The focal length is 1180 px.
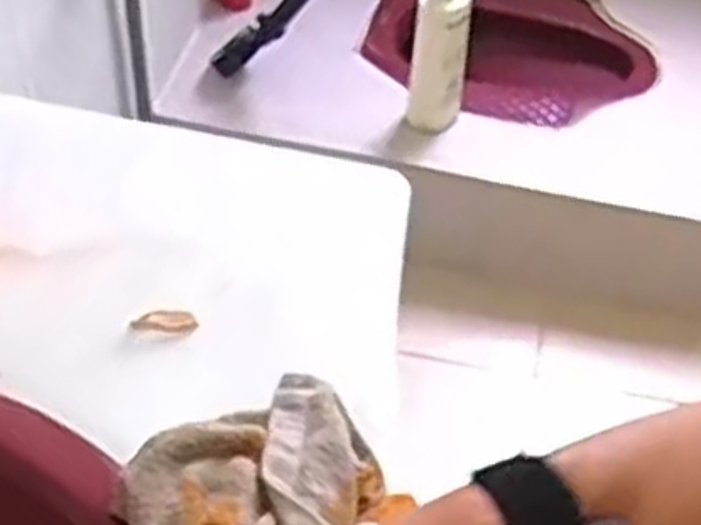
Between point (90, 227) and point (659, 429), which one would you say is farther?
point (90, 227)

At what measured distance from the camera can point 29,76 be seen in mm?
1348

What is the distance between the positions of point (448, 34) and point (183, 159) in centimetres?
96.7

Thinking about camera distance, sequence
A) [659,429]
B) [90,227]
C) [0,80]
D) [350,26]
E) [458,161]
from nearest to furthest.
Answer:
[659,429] → [90,227] → [0,80] → [458,161] → [350,26]

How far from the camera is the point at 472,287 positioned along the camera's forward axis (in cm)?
183.9

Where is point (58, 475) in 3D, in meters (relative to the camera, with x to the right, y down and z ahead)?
(-0.138, 0.101, 0.569)

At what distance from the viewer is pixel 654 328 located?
70.50 inches

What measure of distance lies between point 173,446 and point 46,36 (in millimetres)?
923

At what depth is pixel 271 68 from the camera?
1.805 m

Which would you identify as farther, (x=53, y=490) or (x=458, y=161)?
(x=458, y=161)

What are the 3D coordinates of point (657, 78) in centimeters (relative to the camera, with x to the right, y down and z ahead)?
(49.5, -29.7, 187.3)

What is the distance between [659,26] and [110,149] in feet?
4.638

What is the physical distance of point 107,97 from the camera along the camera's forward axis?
5.019 feet

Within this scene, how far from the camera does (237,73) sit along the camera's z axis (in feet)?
5.885

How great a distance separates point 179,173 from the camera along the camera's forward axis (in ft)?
2.437

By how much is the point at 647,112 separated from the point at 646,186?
17.9 cm

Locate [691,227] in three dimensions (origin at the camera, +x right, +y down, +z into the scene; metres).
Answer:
(0.492, -0.052, 1.670)

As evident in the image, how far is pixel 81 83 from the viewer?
146.1 centimetres

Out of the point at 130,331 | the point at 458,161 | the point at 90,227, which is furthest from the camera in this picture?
the point at 458,161

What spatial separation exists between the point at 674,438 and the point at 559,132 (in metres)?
1.512

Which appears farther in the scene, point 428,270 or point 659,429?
point 428,270

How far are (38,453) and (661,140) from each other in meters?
1.382

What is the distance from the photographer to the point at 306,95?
5.863ft
